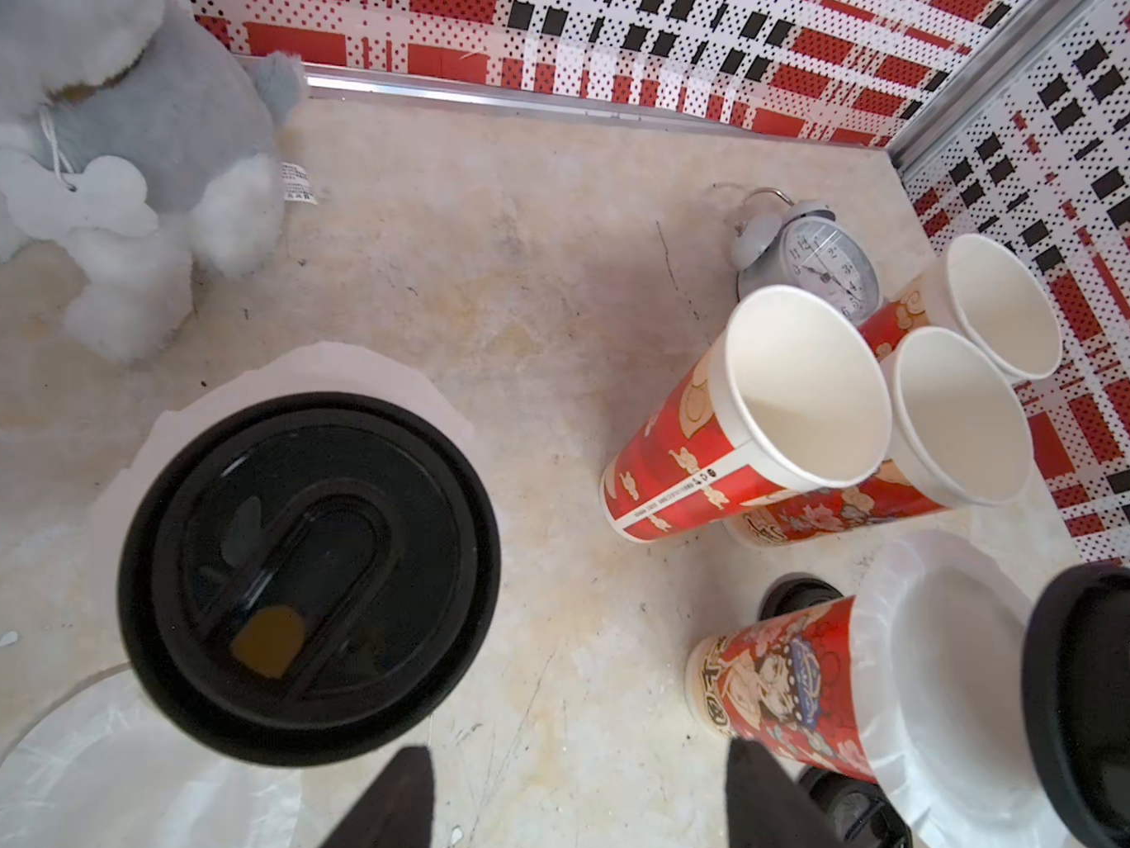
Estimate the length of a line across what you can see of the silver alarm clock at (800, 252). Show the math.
Real size ≈ 12.7 cm
Endpoints: (736, 237), (874, 271)
Apparent size = √((874 − 736)² + (271 − 237)²) = 142 px
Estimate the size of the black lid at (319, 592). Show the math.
Real size ≈ 8.6 cm
Endpoints: (204, 432), (413, 724)
Apparent size = √((413 − 204)² + (724 − 432)²) = 359 px
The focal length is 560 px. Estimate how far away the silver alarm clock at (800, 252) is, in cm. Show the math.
Distance from the camera = focal length × real size / apparent size = 560 × 12.7 / 142 = 50.1 cm
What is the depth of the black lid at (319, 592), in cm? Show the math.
Distance from the camera = focal length × real size / apparent size = 560 × 8.6 / 359 = 13.4 cm
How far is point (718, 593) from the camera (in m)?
0.387
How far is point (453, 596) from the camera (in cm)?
14.1
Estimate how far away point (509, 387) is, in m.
0.382
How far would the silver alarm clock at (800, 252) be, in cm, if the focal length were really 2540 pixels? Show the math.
Distance from the camera = focal length × real size / apparent size = 2540 × 12.7 / 142 = 227.2 cm
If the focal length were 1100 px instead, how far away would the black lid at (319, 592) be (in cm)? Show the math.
Distance from the camera = focal length × real size / apparent size = 1100 × 8.6 / 359 = 26.4 cm
